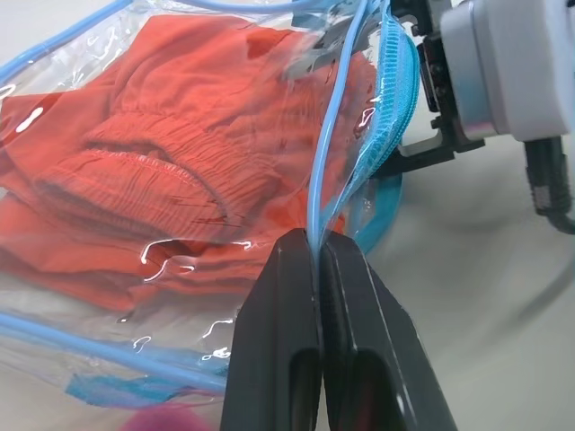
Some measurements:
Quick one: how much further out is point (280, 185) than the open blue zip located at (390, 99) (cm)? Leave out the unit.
4.8
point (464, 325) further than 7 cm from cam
Yes.
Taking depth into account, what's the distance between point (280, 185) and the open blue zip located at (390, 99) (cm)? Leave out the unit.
6.2
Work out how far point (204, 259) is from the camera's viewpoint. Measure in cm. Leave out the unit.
14.0
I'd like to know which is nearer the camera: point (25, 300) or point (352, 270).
point (352, 270)
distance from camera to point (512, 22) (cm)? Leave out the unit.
9.6
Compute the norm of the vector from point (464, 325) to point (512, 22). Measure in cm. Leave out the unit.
11.8
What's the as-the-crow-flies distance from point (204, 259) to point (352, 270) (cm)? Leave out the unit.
8.3
